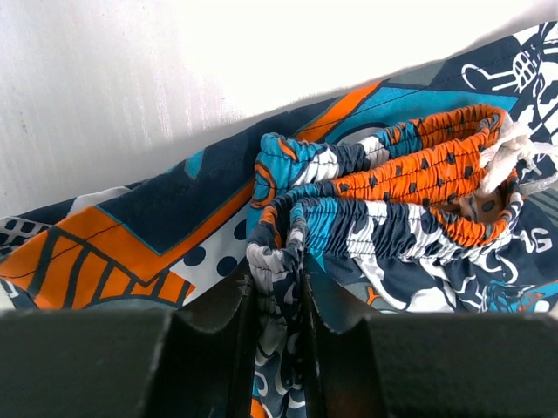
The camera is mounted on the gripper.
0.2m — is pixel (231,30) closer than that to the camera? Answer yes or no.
yes
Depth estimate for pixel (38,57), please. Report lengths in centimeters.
about 11.0cm
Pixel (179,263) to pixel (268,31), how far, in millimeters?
about 101mm
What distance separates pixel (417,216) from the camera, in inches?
about 5.4in
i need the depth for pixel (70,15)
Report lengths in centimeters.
about 10.9cm
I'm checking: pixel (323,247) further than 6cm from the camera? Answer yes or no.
yes
